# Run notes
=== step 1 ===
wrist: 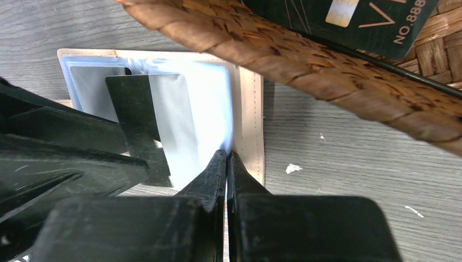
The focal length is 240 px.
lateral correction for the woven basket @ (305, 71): right
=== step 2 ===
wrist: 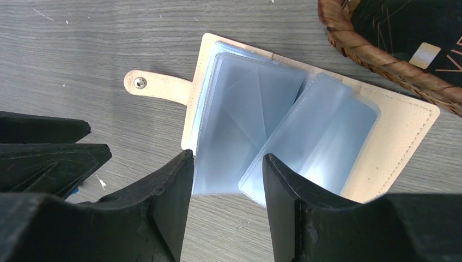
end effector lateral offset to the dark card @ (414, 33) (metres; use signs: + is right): 0.10
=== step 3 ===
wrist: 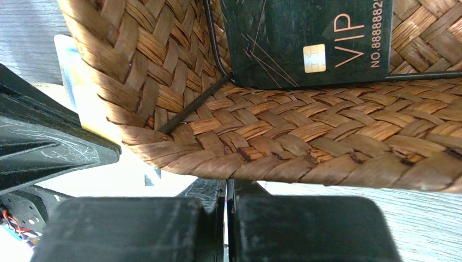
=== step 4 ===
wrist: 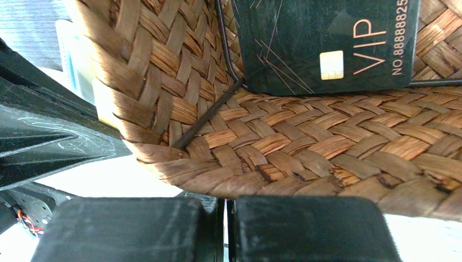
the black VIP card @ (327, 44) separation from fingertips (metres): 0.09
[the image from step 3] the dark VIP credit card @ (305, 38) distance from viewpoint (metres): 0.09
